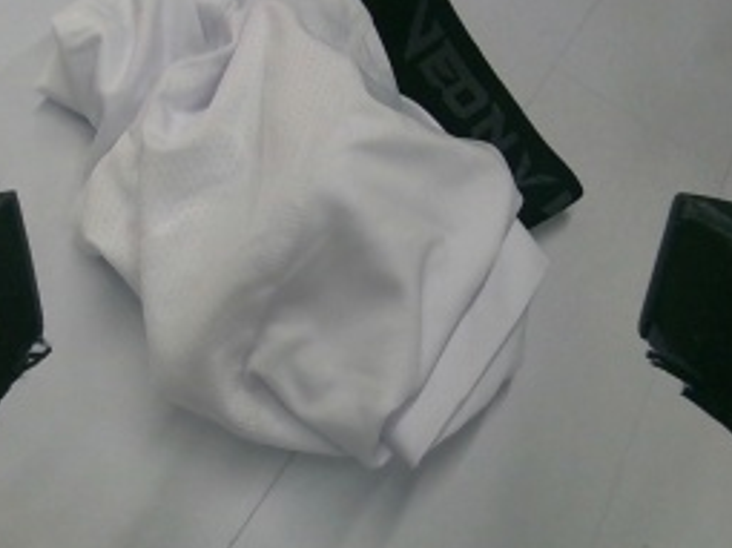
Between the black garment @ (469, 90) and point (406, 314), the nearer to the camera turns out to be point (406, 314).
From the viewpoint of this photo, the white garment @ (305, 256) is 6.4 in away.
The vector from point (81, 76) to the white garment @ (305, 256) has a length of 4.4 in.
